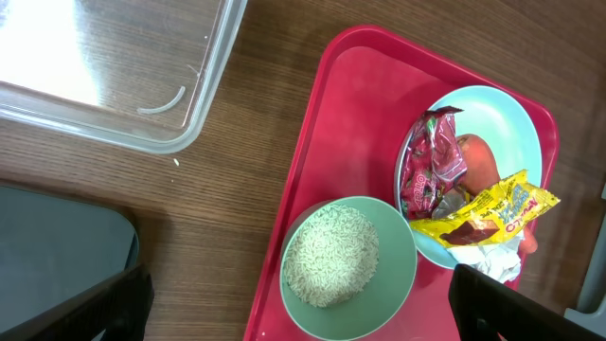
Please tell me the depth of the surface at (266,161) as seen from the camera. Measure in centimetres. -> 26.3 centimetres
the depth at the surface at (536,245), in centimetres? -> 31.4 centimetres
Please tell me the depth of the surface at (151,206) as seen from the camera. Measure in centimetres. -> 23.8 centimetres
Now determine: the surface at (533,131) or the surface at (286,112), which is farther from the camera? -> The surface at (533,131)
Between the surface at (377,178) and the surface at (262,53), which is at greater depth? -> The surface at (377,178)
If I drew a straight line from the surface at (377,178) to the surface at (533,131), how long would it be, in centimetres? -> 18.2 centimetres
